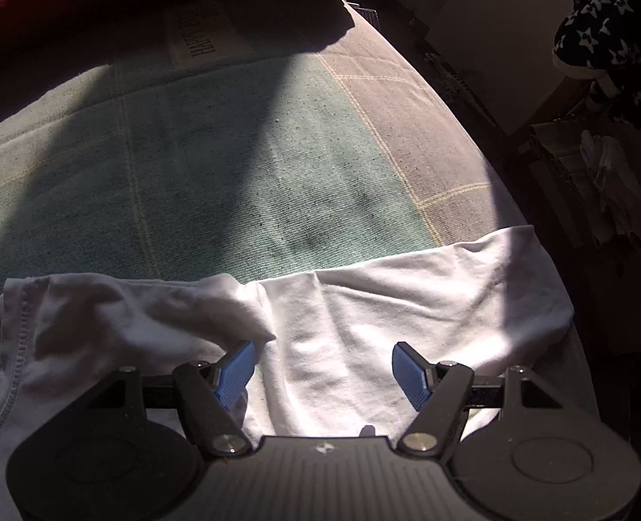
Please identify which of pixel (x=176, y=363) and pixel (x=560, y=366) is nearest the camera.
Should be pixel (x=176, y=363).
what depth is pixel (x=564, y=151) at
Its depth is about 0.554 metres.
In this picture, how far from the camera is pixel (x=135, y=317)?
About 0.158 metres from the camera.
